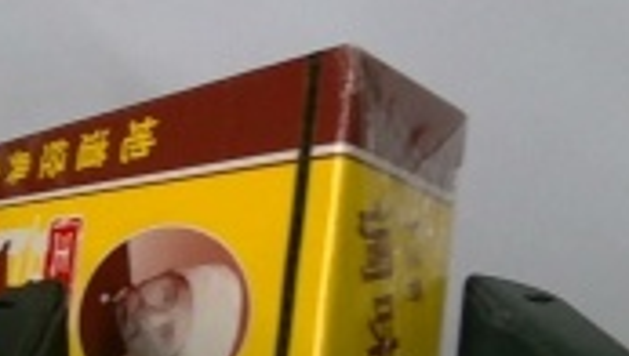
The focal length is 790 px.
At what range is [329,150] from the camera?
8.7 cm

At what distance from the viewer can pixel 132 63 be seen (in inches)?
12.61

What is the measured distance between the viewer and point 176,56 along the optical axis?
315 millimetres

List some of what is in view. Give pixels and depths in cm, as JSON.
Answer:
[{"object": "box", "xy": [212, 336], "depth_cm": 9.1}]

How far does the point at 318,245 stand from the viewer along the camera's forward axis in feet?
0.278

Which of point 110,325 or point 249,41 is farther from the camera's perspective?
point 249,41

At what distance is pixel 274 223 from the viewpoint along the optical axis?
0.293ft

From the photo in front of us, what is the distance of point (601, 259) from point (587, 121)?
0.145ft

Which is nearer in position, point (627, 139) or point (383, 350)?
point (383, 350)

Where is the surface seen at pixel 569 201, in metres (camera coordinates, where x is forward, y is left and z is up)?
(0.246, -0.074, -0.008)

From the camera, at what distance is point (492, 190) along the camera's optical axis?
25.4cm

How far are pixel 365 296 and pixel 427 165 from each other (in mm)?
20

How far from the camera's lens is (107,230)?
0.108 metres

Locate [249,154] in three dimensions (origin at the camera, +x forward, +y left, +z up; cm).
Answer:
(9.5, 0.8, 0.3)

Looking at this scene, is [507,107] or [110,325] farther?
[507,107]

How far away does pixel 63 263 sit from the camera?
0.114 metres

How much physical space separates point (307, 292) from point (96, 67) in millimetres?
264
